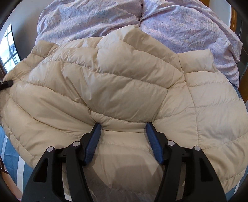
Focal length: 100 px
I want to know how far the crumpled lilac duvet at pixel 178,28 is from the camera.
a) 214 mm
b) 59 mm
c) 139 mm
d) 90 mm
a) 214 mm
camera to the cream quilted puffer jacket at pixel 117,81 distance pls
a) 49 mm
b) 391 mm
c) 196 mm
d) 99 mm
d) 99 mm
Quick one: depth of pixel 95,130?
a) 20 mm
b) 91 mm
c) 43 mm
b) 91 mm
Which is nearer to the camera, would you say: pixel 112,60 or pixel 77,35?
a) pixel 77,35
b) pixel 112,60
b) pixel 112,60
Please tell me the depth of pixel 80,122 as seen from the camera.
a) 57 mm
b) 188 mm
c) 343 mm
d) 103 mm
d) 103 mm
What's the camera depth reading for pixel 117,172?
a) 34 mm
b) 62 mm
b) 62 mm
